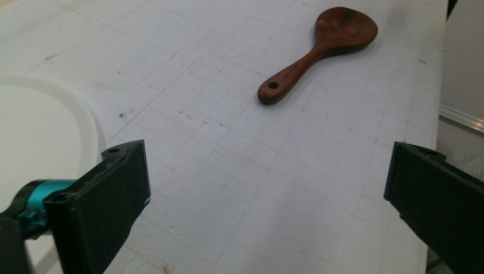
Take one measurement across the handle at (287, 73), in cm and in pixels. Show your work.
Physical size ≈ 1.9 cm
Opposite edges: (283, 69), (296, 82)
Apparent size = √((296 − 283)² + (82 − 69)²) = 18 px
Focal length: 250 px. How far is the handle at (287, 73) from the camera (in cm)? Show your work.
Depth = focal length × physical size / apparent size = 250 × 1.9 / 18 = 26.4 cm
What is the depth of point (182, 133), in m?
0.21
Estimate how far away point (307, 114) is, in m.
0.24
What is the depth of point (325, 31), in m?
0.30
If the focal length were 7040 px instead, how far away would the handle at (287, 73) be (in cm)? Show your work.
Depth = focal length × physical size / apparent size = 7040 × 1.9 / 18 = 743.1 cm
